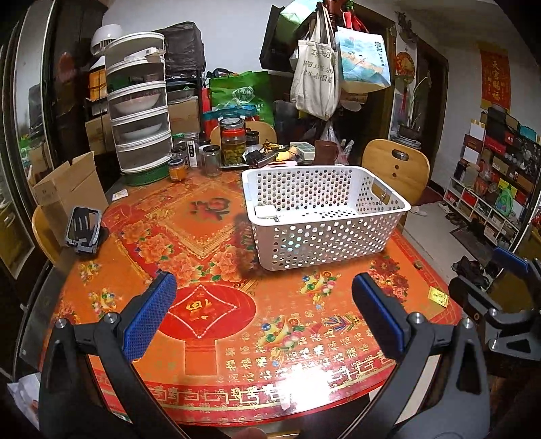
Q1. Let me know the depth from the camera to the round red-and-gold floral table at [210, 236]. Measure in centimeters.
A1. 46.8 cm

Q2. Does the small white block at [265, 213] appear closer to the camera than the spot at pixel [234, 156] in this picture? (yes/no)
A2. Yes

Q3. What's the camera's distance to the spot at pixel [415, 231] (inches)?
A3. 64.4 in

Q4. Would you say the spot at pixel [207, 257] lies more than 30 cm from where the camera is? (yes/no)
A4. Yes

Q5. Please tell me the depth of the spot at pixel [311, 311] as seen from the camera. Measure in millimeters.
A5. 306 mm

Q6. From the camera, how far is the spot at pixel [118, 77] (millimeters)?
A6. 499 mm

